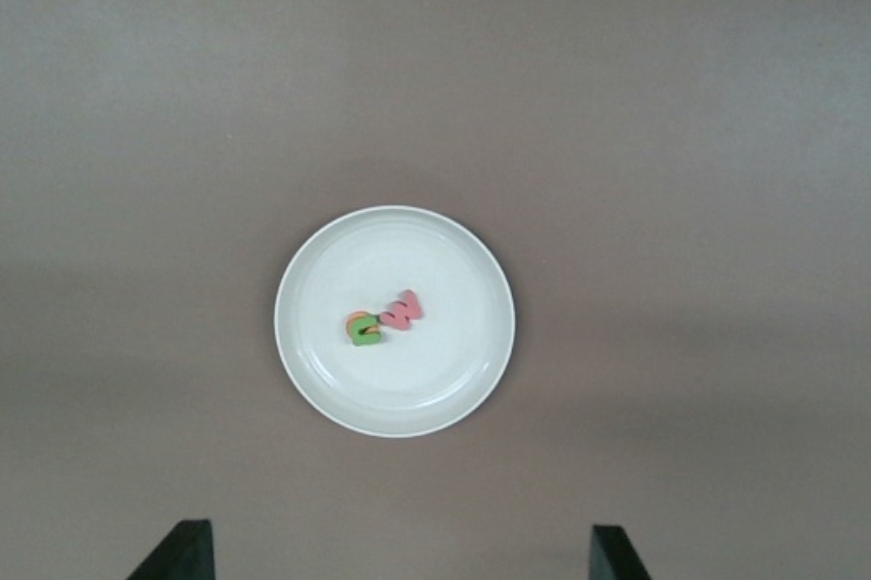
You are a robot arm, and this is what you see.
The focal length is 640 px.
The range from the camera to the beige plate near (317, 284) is 0.537 m.
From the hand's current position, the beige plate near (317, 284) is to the left.
